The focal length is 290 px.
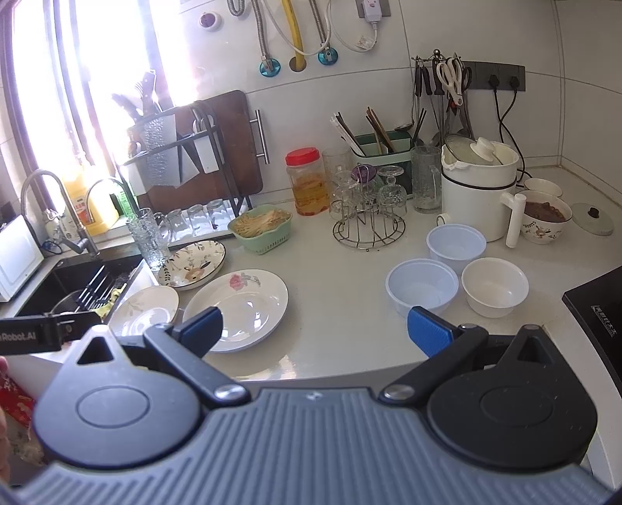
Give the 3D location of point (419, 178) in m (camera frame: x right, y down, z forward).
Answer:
(0.253, -0.146, 0.653)

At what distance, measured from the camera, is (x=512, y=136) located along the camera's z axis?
2.457 feet

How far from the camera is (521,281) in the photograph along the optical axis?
0.379m

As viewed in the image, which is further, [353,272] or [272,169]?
[272,169]

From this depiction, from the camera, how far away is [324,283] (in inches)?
21.25

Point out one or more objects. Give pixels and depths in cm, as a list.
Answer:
- white bowl (495, 286): 42.4 cm

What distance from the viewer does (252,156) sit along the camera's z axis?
0.742 m

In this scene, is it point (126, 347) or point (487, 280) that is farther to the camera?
point (487, 280)

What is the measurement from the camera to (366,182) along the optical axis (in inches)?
24.43

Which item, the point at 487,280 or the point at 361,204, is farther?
the point at 361,204

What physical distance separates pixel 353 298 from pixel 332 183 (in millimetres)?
352

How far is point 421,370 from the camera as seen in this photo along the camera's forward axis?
0.063 m

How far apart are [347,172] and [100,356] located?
62.1 centimetres

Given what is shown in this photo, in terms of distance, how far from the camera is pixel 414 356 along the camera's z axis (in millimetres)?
367

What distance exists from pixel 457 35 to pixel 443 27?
0.049 m

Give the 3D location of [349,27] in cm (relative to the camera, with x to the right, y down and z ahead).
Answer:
(9.2, -55.5, 60.4)

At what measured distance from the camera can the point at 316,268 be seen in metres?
0.585

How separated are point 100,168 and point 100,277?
17.55 inches
